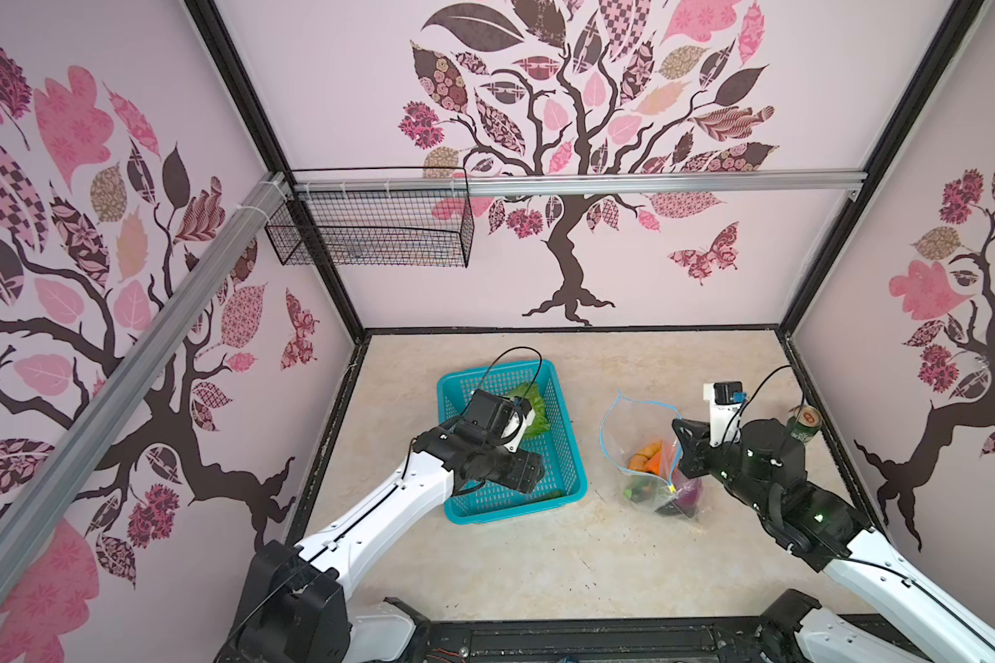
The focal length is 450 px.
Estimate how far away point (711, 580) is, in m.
0.83
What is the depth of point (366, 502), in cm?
49.5
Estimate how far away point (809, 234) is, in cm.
108.5
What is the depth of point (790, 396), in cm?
110.0
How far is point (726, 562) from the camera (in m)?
0.85
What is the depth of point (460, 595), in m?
0.82
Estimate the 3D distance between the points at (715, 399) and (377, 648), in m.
0.56
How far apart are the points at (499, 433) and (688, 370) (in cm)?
64.9
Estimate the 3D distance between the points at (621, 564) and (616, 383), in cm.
43.5
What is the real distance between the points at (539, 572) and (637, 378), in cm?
52.2
